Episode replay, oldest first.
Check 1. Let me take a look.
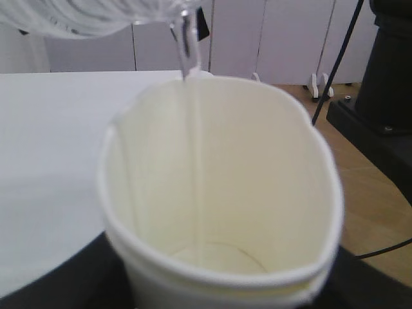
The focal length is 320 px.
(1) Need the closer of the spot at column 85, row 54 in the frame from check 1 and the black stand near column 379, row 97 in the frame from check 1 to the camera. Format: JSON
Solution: {"result": "black stand near column 379, row 97 in the frame from check 1"}
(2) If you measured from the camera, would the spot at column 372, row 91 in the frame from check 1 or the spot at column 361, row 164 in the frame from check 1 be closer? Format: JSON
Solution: {"result": "spot at column 372, row 91 in the frame from check 1"}
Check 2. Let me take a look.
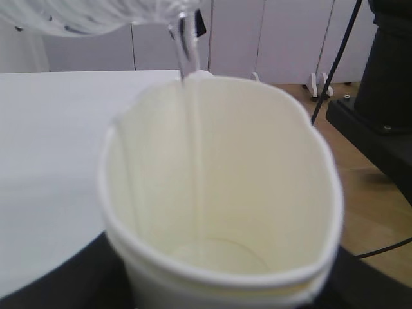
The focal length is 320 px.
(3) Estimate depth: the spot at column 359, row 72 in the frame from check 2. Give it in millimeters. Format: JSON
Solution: {"result_mm": 2256}
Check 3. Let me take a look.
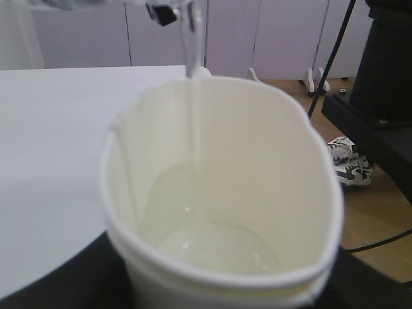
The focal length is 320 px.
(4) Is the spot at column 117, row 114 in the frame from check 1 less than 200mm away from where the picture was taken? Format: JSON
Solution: {"result": false}
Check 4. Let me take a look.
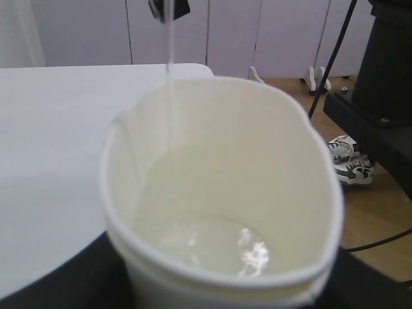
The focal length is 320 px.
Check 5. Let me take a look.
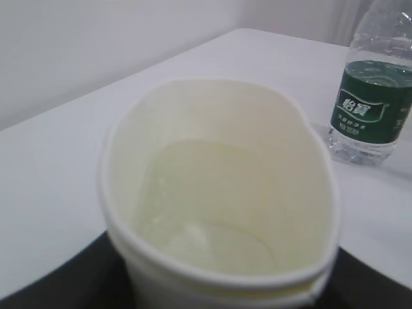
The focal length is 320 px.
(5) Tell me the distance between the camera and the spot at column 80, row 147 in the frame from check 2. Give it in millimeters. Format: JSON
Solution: {"result_mm": 330}
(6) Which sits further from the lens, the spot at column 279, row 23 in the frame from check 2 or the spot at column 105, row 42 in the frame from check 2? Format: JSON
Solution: {"result": "spot at column 279, row 23 in the frame from check 2"}
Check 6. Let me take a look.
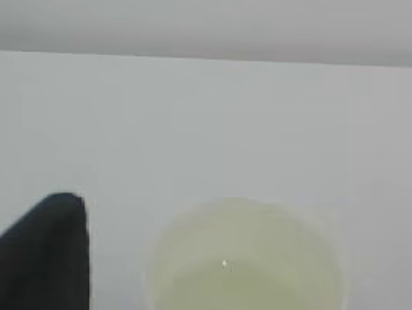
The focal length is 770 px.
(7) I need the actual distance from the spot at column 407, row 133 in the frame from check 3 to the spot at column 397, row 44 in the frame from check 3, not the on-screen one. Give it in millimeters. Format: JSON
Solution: {"result_mm": 81}
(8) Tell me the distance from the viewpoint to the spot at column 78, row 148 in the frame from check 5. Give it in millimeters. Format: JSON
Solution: {"result_mm": 305}
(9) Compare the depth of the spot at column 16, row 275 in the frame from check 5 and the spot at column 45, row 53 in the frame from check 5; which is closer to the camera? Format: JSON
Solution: {"result": "spot at column 16, row 275 in the frame from check 5"}
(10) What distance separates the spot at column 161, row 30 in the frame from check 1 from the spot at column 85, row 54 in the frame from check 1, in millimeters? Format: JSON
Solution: {"result_mm": 382}
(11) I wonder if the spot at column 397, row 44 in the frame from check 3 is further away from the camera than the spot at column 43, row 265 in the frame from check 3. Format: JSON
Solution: {"result": true}
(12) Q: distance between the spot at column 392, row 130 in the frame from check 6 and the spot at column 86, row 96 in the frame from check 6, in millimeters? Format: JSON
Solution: {"result_mm": 199}
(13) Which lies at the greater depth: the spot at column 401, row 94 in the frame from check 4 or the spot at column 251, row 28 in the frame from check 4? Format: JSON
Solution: {"result": "spot at column 251, row 28 in the frame from check 4"}
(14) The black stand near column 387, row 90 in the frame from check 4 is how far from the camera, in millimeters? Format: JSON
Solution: {"result_mm": 300}
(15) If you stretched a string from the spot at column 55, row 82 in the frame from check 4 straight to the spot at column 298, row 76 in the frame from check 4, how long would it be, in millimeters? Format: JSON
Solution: {"result_mm": 1948}
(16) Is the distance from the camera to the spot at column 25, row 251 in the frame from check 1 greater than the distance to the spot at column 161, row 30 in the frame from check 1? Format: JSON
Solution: {"result": false}
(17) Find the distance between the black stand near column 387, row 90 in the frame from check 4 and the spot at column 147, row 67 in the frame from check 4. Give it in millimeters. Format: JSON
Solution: {"result_mm": 340}
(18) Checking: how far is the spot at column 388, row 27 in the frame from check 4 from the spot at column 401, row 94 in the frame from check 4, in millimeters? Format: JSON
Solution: {"result_mm": 62}
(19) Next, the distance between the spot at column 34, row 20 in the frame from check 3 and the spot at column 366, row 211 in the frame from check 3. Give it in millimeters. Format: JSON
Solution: {"result_mm": 1583}
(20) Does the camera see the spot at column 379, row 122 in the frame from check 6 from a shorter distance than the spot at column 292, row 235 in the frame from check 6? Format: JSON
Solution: {"result": false}
